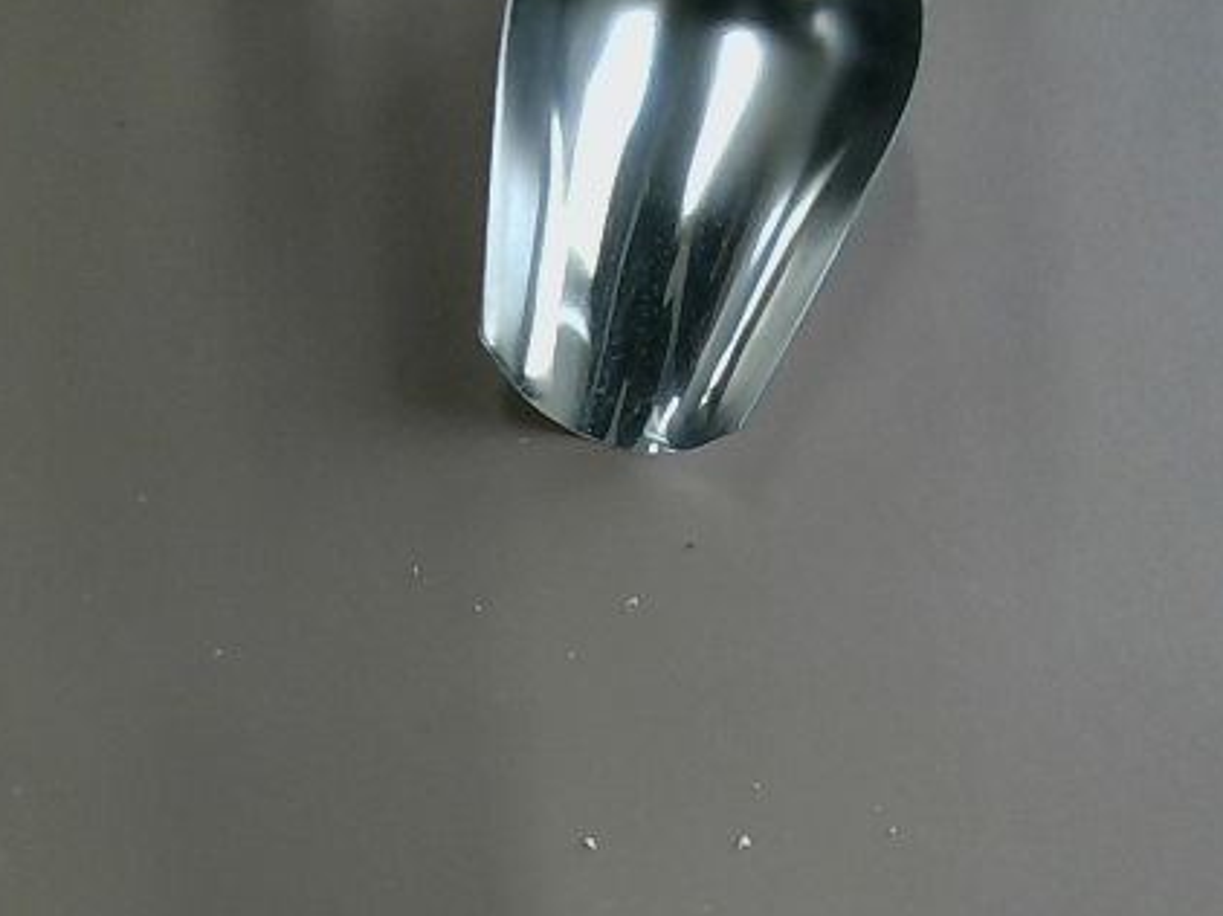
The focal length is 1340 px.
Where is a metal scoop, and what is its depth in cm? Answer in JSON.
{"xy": [685, 149], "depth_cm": 32.6}
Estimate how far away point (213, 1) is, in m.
0.347
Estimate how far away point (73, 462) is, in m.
0.344
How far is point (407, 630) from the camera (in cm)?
34.4
